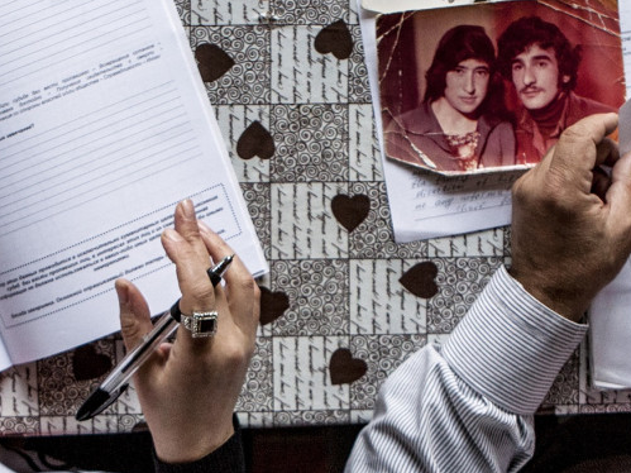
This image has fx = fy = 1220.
1. Give the depth of the black pen seen at (140, 354) relative to the camera. Give it in metres. Answer in JSON.
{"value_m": 0.766}
2. How much distance lies between the black pen seen at (140, 354) and pixel (249, 42), point to point? Give it in metres. Answer in JSON.
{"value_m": 0.249}
3. I want to know how far pixel (452, 444) is from the camera. Give it in metres. Answer in JSON.
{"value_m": 0.865}
4. What distance separates pixel (335, 109) from pixel (452, 444)? Give it in metres. Answer in JSON.
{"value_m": 0.254}
5. How far is pixel (335, 109) from where the picture was taken? Give it in metres. Answer in JSON.
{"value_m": 0.885}
6. What's the range from the camera to pixel (98, 214)? Give it in metres. Answer in JSON.
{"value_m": 0.866}
7. How far does pixel (249, 42) lie from the point of view of this shot? Give it in metres. Answer in JSON.
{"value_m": 0.877}
